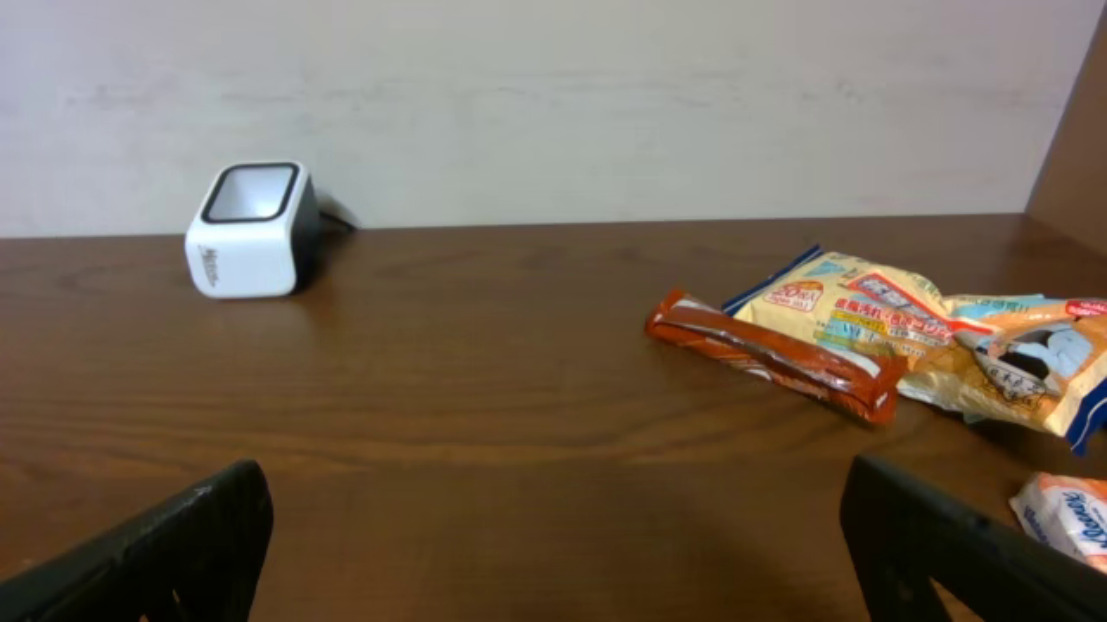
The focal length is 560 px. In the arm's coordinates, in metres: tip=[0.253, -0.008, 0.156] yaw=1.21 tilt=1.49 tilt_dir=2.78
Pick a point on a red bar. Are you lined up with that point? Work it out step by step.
Red bar: at (774, 360)
Spot straight below the gripper: below the image
Offset right in the image ≈ 0.137 m
Offset up in the image ≈ 0.234 m
Image right, in the arm's axes = (cos(yaw), sin(yaw)) = (cos(1.21), sin(1.21)) = (0.353, 0.936)
Image up, in the arm's axes = (-sin(yaw), cos(yaw)) = (-0.936, 0.353)
Move = offset right × image right + offset up × image up = 0.137 × (0.353, 0.936) + 0.234 × (-0.936, 0.353) = (-0.171, 0.211) m
New position = tip + move = (0.253, -0.008) + (-0.171, 0.211) = (0.082, 0.203) m
Length of the move = √((-0.171)² + 0.211²) = 0.272 m
Lined up (within 0.02 m)? 0.272 ≥ 0.02, so no
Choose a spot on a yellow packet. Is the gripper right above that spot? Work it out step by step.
Yellow packet: at (858, 303)
Spot straight below the gripper: below the image
Offset right in the image ≈ 0.200 m
Offset up in the image ≈ 0.261 m
Image right, in the arm's axes = (cos(yaw), sin(yaw)) = (cos(1.21), sin(1.21)) = (0.353, 0.936)
Image up, in the arm's axes = (-sin(yaw), cos(yaw)) = (-0.936, 0.353)
Move = offset right × image right + offset up × image up = 0.200 × (0.353, 0.936) + 0.261 × (-0.936, 0.353) = (-0.174, 0.279) m
New position = tip + move = (0.253, -0.008) + (-0.174, 0.279) = (0.079, 0.271) m
Length of the move = √((-0.174)² + 0.279²) = 0.329 m
Lined up (within 0.02 m)? 0.329 ≥ 0.02, so no
